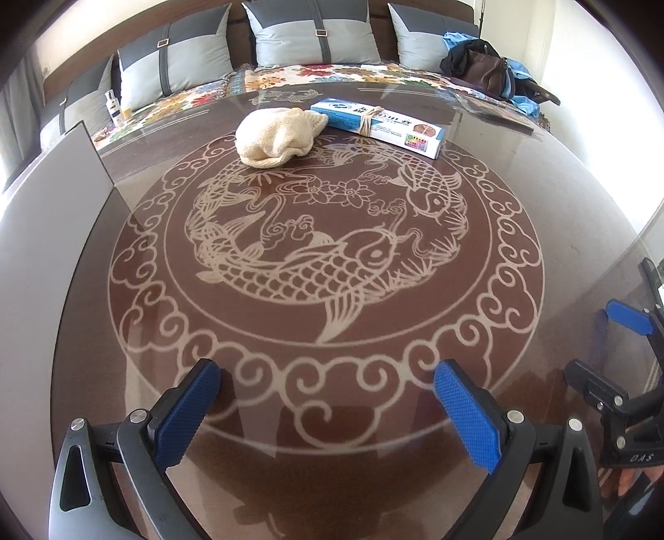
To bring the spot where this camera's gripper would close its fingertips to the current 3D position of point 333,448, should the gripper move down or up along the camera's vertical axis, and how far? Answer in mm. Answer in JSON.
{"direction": "down", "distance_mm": 35}

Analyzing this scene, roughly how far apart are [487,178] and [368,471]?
0.261m

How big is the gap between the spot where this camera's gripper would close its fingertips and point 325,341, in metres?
0.013

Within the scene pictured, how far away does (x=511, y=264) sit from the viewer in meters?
0.146

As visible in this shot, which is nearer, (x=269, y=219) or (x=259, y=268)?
(x=259, y=268)

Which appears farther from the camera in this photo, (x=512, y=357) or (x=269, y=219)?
(x=269, y=219)

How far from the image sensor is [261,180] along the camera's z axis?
18.8 centimetres

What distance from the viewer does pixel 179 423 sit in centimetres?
7.0

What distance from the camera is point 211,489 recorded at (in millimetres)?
82

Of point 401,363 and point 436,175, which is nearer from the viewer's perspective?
point 401,363

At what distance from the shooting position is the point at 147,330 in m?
0.123

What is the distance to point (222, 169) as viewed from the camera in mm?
201

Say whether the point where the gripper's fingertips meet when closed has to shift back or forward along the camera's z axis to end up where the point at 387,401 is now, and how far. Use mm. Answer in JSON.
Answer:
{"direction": "back", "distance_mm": 25}

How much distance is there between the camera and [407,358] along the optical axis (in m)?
0.116

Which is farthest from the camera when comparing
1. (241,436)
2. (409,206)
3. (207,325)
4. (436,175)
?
(436,175)

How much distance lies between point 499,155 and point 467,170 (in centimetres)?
9.6

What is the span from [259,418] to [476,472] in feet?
0.357

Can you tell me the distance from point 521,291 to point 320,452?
0.155 meters

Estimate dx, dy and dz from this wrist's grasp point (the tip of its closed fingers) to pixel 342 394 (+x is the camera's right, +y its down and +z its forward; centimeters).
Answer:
(0.8, 1.3, -2.2)

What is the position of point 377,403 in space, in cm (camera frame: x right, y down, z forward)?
(2.3, 5.2, 10.6)

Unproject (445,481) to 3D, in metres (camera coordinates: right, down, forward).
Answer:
(0.056, 0.089, 0.083)

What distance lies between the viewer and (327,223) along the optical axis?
161 mm

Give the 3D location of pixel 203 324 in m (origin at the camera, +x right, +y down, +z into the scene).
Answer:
(-0.065, 0.019, 0.125)

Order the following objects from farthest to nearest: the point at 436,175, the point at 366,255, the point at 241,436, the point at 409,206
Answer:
the point at 436,175 → the point at 409,206 → the point at 366,255 → the point at 241,436

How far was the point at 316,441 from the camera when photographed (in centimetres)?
9.7

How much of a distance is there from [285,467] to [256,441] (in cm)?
1.7

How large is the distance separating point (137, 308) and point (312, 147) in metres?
0.199
